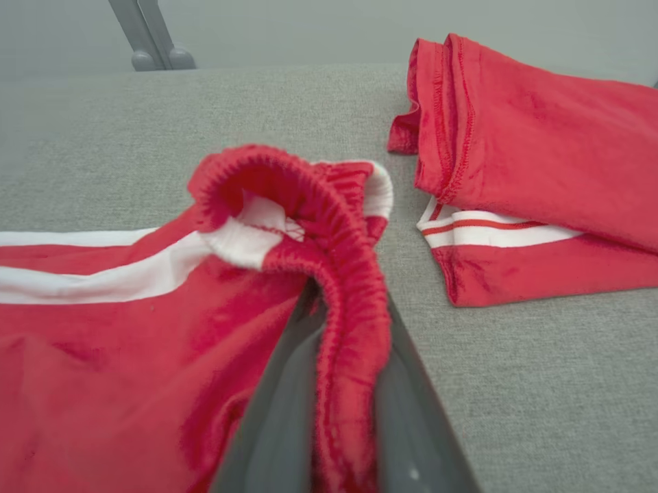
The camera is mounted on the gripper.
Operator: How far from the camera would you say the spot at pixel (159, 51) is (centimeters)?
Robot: 58.3 centimeters
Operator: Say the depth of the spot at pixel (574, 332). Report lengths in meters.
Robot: 0.161 meters
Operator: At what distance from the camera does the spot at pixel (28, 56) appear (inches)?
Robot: 22.5 inches
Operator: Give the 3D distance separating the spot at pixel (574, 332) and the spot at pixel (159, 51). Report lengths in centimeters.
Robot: 70.5 centimeters
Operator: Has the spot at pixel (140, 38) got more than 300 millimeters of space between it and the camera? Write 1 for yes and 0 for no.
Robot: 1
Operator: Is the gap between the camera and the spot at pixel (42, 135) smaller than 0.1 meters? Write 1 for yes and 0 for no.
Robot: 0
